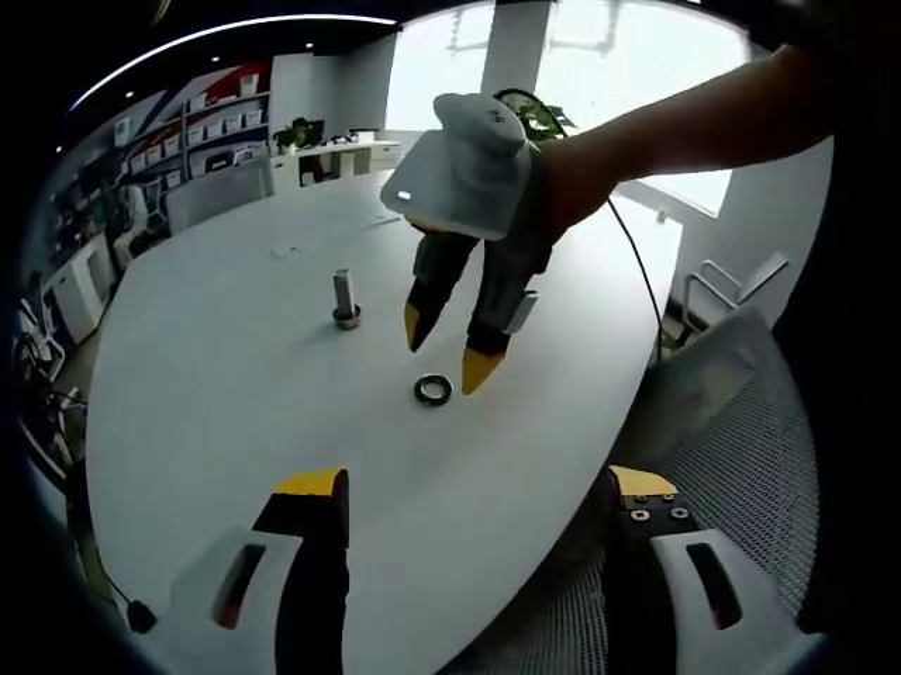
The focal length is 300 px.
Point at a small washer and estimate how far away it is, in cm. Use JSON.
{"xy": [427, 380], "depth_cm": 28.1}
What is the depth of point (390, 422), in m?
0.243
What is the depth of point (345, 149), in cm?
264.9
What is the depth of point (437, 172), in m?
0.119
